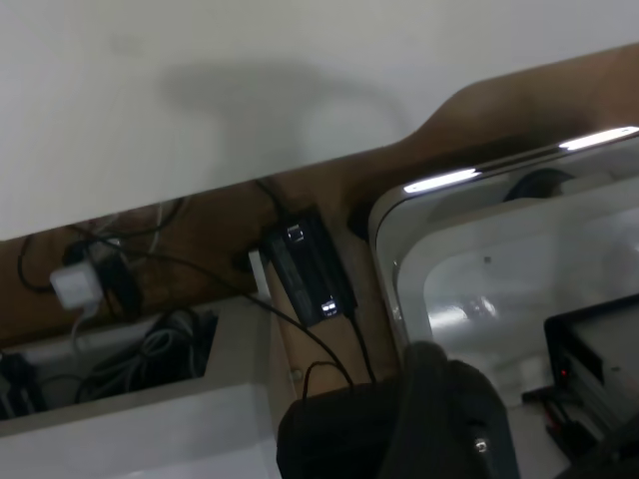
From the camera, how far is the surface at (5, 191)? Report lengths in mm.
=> 408
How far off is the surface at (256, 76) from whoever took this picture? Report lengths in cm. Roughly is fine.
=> 39
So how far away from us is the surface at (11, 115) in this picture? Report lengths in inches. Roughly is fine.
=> 16
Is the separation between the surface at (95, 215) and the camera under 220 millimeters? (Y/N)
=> N
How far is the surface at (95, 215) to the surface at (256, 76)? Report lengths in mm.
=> 144
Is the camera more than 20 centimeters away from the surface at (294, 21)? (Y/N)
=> Y
